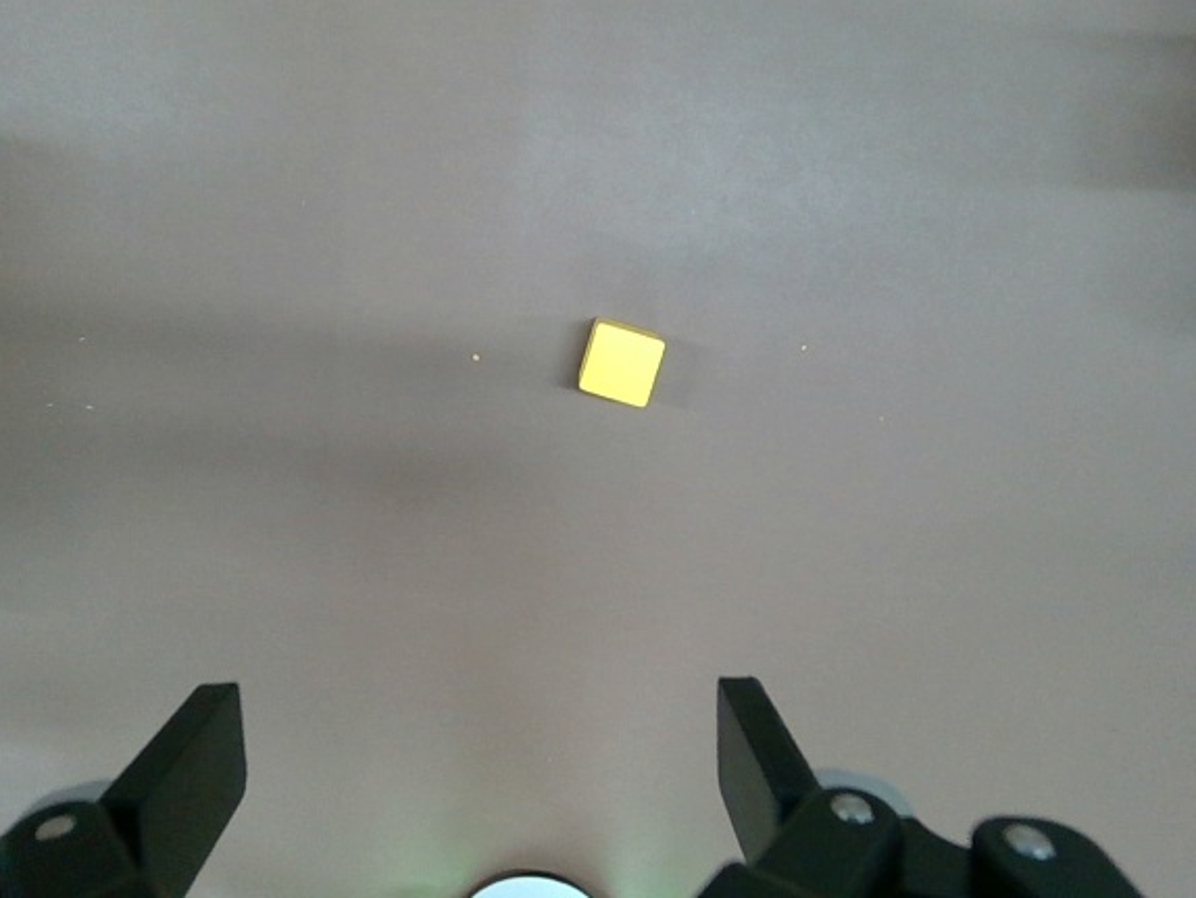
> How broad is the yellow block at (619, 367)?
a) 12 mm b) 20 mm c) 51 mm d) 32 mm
c) 51 mm
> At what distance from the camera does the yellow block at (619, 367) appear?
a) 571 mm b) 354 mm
a) 571 mm
